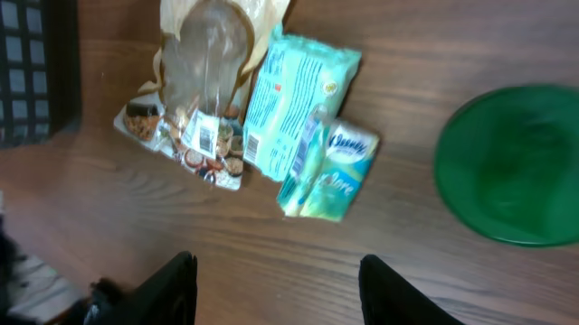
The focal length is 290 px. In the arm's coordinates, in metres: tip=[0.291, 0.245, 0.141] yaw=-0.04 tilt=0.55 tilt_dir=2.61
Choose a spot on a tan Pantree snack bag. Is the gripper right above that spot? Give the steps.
Tan Pantree snack bag: at (182, 118)
Where the gripper would land: (381, 176)
Gap right in the image ~ -0.183 m
Gap up in the image ~ 0.040 m
Image right, in the arm's axes = (cos(yaw), sin(yaw)) = (cos(-0.04), sin(-0.04)) = (0.999, -0.040)
Image up, in the arm's axes = (-sin(yaw), cos(yaw)) = (0.040, 0.999)
Move = gap right * image right + gap up * image up = -0.183 * (0.999, -0.040) + 0.040 * (0.040, 0.999) = (-0.181, 0.047) m
Target = tip + move = (0.291, 0.245) + (-0.181, 0.047) = (0.110, 0.292) m
Length of the move = sqrt((-0.181)**2 + 0.047**2) = 0.187 m
Lined up (within 0.02 m)? 0.187 >= 0.02, so no
